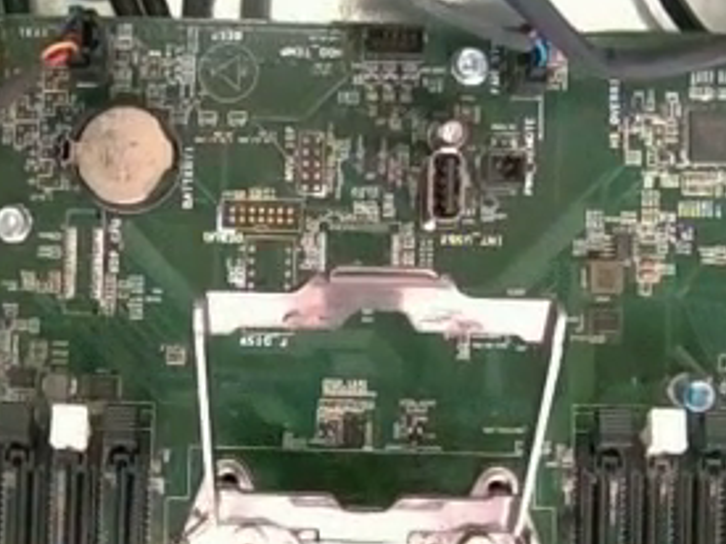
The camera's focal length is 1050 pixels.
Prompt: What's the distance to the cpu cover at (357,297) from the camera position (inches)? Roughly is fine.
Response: Around 7 inches.

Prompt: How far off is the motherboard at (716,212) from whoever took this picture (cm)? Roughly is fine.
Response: It's roughly 22 centimetres from the lens.

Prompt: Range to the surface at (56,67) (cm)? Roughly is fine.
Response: Around 22 centimetres.

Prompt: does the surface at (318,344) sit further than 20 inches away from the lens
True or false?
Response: False

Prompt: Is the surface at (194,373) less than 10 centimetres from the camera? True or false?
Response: False

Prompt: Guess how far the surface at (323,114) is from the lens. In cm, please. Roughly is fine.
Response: It's about 22 centimetres away.

